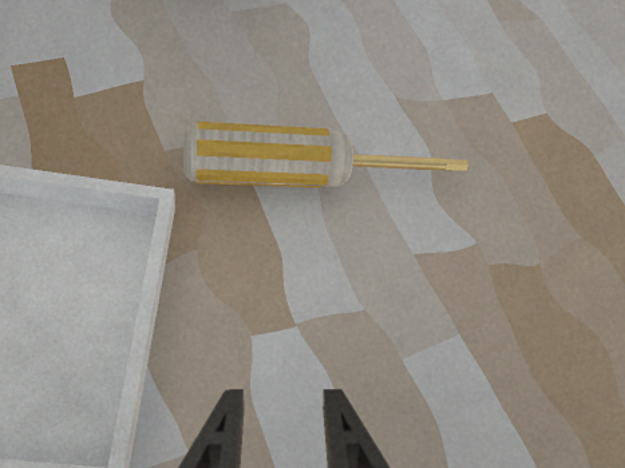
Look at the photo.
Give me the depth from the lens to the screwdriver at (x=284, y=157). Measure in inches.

About 8in.

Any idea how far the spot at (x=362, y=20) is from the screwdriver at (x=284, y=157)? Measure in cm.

About 11cm.

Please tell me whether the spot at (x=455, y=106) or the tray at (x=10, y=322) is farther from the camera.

The spot at (x=455, y=106).

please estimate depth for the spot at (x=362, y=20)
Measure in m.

About 0.28m.

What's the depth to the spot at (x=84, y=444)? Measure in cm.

About 17cm.

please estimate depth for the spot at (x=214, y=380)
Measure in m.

About 0.19m.

